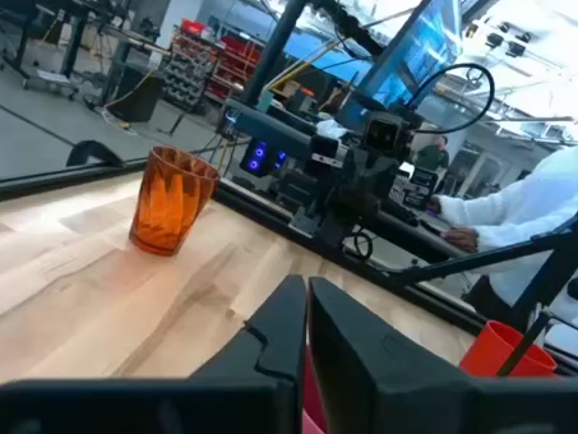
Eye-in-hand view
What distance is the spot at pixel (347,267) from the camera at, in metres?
approximately 0.823 m
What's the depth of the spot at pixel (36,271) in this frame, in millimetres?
approximately 357 mm
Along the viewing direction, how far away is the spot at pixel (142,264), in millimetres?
approximately 469 mm
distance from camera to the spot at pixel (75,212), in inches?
approximately 19.9 in
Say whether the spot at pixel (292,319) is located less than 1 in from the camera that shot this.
no
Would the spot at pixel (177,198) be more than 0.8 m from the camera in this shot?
no
